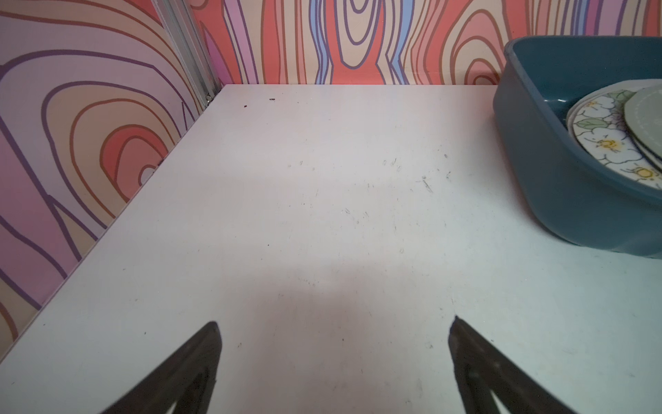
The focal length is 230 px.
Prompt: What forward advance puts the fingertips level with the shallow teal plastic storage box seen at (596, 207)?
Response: ~0.071 m

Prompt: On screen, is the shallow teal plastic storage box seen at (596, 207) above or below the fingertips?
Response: above

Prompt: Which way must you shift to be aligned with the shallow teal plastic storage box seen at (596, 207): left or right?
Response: right

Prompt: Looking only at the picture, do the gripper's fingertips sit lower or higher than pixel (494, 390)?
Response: higher

